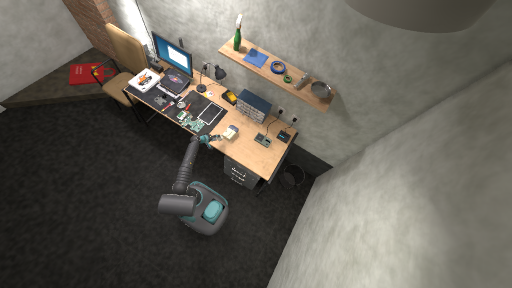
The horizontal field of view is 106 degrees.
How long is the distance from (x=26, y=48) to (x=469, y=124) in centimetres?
402.3

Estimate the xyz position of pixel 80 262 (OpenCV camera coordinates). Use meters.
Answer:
(-1.709, 1.154, 1.886)

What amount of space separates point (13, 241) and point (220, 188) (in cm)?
201.5

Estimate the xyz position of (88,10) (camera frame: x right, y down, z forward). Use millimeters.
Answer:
(-1873, -1493, 2166)

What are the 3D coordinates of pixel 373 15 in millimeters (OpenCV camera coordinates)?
(122, -134, 202)

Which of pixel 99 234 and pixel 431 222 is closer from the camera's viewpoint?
pixel 431 222

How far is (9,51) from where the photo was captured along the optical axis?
2151 millimetres

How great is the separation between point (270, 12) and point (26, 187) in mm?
2990

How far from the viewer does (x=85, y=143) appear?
2.365m

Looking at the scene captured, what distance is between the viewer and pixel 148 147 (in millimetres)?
2466

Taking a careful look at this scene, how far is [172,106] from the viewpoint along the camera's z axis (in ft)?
6.286

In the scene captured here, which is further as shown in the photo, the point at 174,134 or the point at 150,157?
the point at 174,134

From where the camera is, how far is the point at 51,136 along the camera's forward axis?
92.00 inches

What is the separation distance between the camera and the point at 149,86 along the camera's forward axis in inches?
76.24

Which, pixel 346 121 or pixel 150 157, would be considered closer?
pixel 346 121

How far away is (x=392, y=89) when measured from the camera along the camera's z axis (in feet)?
4.041

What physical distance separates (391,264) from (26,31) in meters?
3.881

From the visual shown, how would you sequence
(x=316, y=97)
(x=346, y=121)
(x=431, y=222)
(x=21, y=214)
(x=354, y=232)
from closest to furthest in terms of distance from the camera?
(x=431, y=222), (x=354, y=232), (x=316, y=97), (x=346, y=121), (x=21, y=214)

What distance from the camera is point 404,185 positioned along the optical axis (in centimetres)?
103.2

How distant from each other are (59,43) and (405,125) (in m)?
3.932

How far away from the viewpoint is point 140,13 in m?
1.928

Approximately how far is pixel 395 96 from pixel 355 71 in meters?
0.303

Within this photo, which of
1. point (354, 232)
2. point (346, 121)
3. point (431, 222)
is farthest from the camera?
point (346, 121)
